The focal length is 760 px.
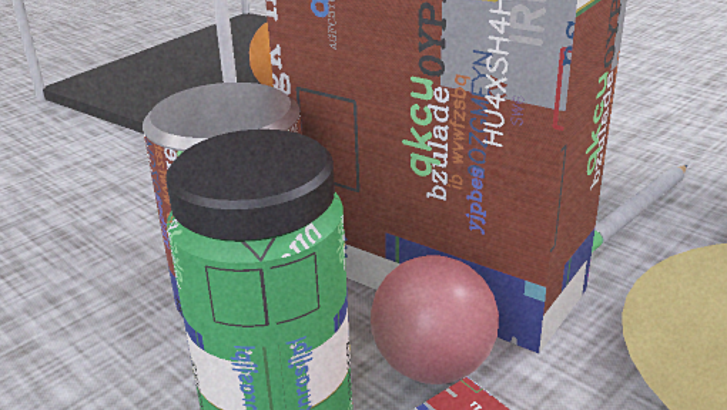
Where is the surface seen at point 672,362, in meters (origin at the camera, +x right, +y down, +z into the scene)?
(0.134, 0.069, 0.342)

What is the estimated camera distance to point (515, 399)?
34.1 centimetres

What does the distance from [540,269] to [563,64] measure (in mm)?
95

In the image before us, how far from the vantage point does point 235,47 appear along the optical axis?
0.74 meters

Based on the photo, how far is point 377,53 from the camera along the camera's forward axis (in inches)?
13.45

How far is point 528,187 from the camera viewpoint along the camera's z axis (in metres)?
0.33

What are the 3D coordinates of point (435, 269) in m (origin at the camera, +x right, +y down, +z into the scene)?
(0.031, 0.028, 0.329)

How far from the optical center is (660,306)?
36.9 centimetres

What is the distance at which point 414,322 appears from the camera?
31.9cm

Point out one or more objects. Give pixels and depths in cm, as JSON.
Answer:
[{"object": "ball", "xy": [434, 319], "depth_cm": 31.7}, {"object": "jar", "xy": [264, 306], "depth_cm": 24.6}, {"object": "pen", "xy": [636, 205], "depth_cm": 46.2}]

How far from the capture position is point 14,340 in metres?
0.38

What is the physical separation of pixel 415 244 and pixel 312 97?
0.09 metres

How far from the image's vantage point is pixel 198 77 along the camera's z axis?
67.3 centimetres
